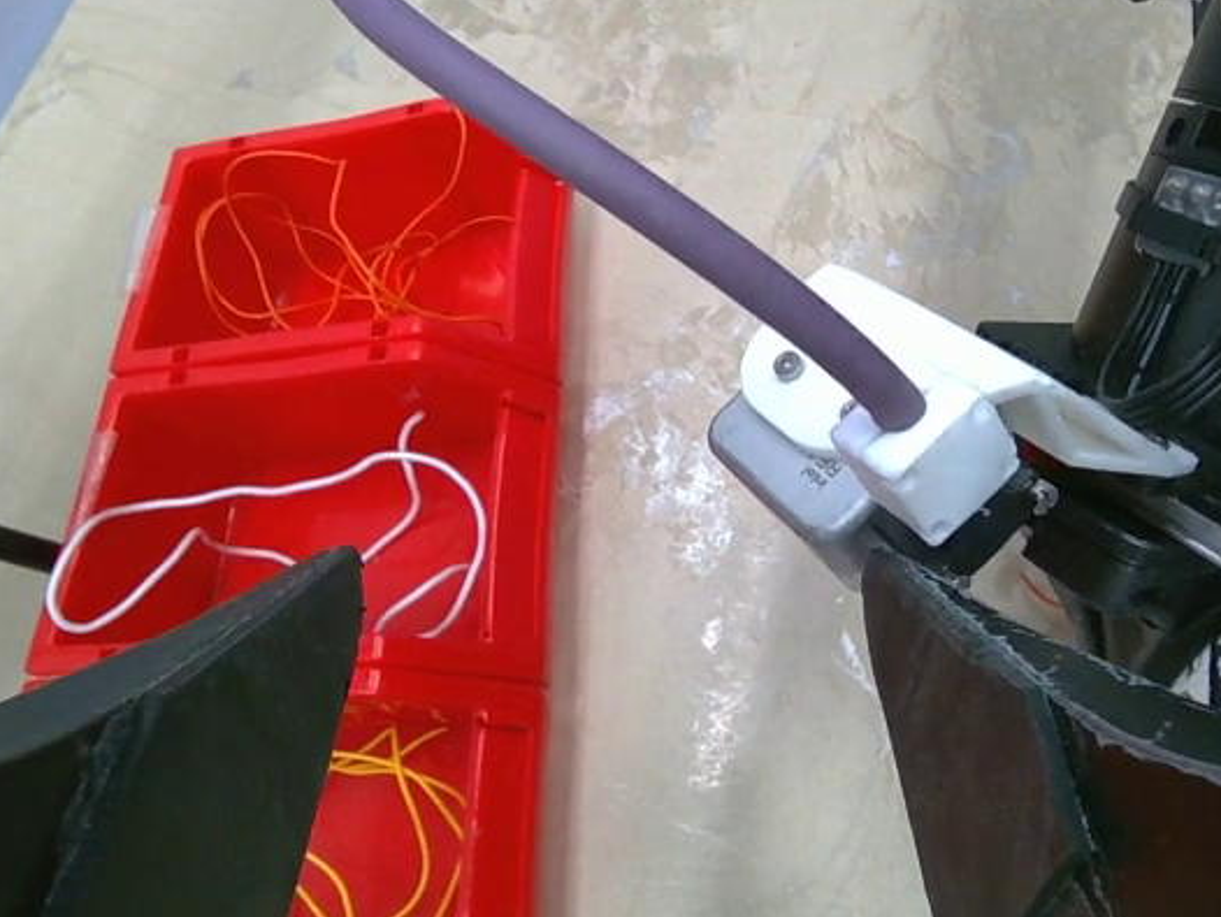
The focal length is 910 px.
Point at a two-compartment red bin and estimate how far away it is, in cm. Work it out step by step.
Position in the image: (337, 356)
Endpoints: (70, 522), (548, 546)
Size in pixels = sqrt((548 - 70)^2 + (546 - 522)^2) = 479 px
Physical size: about 17.9 cm
Depth = focal length * physical size / size in pixels = 910 * 17.9 / 479 = 34.0 cm
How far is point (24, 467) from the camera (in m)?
0.460
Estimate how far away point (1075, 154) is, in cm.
40.2
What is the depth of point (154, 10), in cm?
60.1
